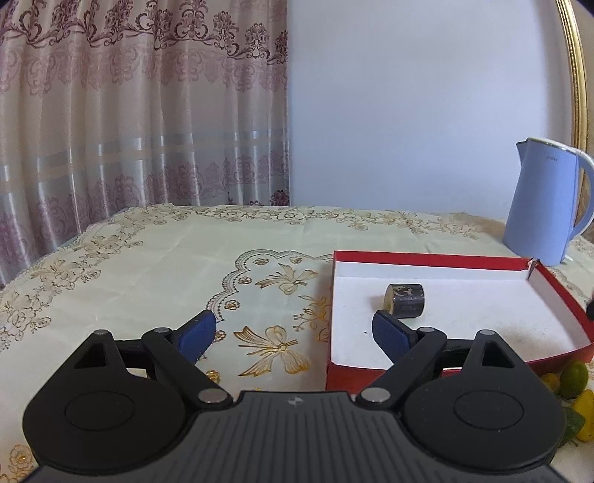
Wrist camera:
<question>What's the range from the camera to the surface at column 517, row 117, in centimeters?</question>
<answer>77.9 centimeters.</answer>
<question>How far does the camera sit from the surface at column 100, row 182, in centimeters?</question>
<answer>67.9 centimeters.</answer>
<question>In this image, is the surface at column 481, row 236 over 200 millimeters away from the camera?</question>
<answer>Yep.</answer>
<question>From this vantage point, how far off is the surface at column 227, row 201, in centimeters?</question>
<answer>111.5 centimeters.</answer>
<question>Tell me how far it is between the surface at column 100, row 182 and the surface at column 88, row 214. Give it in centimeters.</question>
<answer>11.8 centimeters.</answer>
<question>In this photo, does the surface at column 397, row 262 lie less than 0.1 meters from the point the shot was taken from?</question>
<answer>Nope.</answer>
